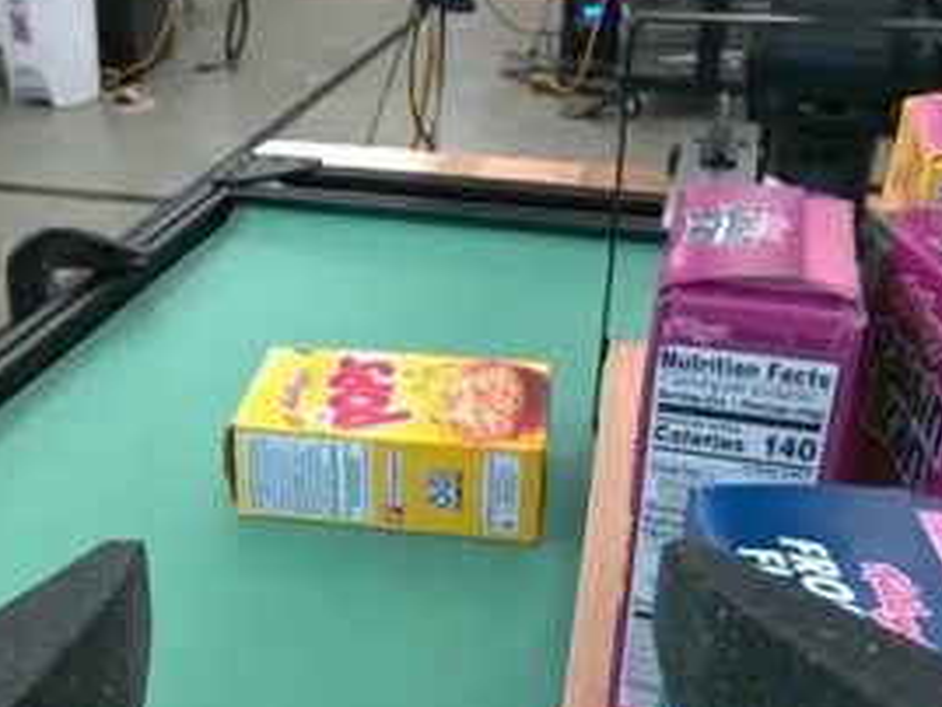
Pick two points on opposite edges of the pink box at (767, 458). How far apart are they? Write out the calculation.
Physical size ≈ 4.2 cm
Edge pixels: (641, 443), (843, 468)
Apparent size = sqrt((843 - 641)^2 + (468 - 443)^2) = 204 px
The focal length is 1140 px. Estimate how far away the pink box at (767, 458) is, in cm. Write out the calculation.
Distance from the camera = focal length * physical size / apparent size = 1140 * 4.2 / 204 = 23.5 cm
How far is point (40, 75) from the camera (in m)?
3.328
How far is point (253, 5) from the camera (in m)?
4.136
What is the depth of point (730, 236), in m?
0.255
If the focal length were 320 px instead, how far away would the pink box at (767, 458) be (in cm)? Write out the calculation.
Distance from the camera = focal length * physical size / apparent size = 320 * 4.2 / 204 = 6.6 cm
